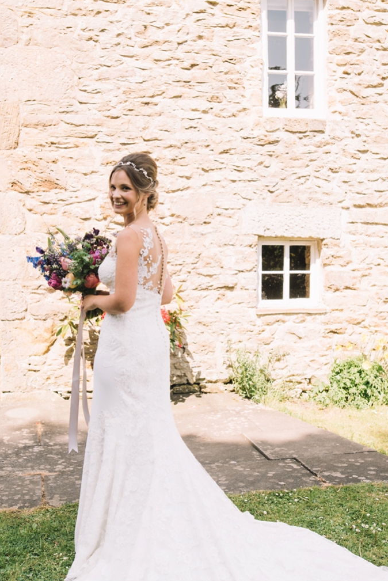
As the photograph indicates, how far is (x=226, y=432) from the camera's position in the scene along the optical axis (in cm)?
596

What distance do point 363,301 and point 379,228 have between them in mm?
928

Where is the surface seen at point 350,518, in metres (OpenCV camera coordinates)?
(1.00, 1.44, 4.00)

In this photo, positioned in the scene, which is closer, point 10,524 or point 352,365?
point 10,524

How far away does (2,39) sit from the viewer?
6.54 m

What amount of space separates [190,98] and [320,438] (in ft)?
13.0

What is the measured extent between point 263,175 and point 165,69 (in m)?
1.68

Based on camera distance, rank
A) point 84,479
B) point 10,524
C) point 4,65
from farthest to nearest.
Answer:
point 4,65 → point 10,524 → point 84,479

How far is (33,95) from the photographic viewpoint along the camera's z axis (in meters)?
6.64

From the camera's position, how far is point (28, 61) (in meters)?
6.62

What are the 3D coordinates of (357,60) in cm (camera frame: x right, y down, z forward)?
(200, -281, 738)

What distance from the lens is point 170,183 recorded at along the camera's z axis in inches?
275

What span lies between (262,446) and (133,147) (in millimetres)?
3545

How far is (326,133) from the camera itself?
24.1 ft

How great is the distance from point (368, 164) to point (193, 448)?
4.18 m

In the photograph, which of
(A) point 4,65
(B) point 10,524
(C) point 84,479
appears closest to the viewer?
(C) point 84,479

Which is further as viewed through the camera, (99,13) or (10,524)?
(99,13)

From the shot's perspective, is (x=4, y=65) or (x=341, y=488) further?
(x=4, y=65)

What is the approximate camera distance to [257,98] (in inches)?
282

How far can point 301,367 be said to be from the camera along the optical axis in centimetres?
758

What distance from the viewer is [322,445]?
5.53 meters

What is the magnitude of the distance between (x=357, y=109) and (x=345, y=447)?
163 inches

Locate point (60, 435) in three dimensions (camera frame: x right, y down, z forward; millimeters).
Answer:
(-1239, 1335, 5749)
